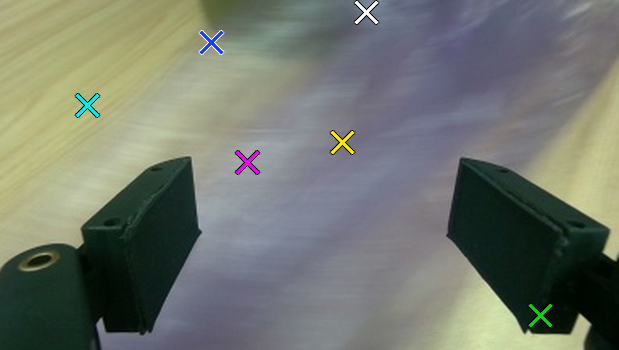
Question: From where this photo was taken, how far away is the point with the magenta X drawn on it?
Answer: Approx. 18.9 cm.

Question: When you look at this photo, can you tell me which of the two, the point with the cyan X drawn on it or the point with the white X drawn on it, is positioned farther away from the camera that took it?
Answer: The point with the white X drawn on it.

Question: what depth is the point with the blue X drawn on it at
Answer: Approx. 25.3 cm.

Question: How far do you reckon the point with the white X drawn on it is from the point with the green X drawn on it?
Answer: Approx. 25.6 cm.

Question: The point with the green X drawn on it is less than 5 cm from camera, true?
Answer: No.

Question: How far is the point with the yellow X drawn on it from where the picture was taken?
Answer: Approx. 19.5 cm.

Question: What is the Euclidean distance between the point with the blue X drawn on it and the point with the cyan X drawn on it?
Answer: Approx. 9.5 cm.

